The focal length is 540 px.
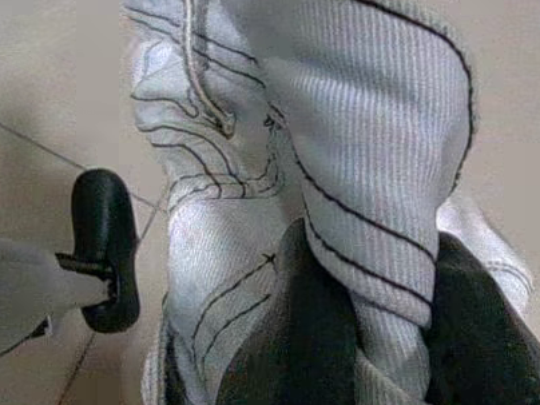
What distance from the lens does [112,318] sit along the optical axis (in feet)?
2.19

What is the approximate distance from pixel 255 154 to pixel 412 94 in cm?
7.7

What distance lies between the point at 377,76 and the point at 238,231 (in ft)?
0.21

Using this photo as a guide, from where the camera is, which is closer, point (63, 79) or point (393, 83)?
point (393, 83)

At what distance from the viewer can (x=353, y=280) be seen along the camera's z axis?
0.06 meters

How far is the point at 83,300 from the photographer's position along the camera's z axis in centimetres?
58.2

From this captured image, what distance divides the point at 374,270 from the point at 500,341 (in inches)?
0.64

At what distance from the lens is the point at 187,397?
0.10m

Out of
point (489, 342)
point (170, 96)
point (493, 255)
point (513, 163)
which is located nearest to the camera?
point (489, 342)

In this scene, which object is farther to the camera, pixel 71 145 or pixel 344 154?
pixel 71 145

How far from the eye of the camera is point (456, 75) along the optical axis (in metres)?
0.06

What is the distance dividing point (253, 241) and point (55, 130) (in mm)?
606

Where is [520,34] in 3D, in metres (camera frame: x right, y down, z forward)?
(0.300, -0.202, 0.613)

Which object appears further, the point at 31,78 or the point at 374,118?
the point at 31,78

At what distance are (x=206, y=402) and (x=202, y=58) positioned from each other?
3.28 inches

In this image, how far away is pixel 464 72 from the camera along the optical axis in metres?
0.06

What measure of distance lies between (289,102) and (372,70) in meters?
0.01

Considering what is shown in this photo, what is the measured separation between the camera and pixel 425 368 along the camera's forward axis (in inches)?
2.43

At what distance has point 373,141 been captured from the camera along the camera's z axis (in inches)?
2.37

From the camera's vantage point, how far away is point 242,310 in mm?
100

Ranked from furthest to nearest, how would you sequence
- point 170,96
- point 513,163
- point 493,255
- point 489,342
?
point 513,163
point 170,96
point 493,255
point 489,342

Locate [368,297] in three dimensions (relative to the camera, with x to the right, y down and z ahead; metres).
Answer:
(0.012, 0.011, 0.062)

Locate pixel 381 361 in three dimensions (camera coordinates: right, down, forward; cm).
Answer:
(1.3, 1.8, 6.2)
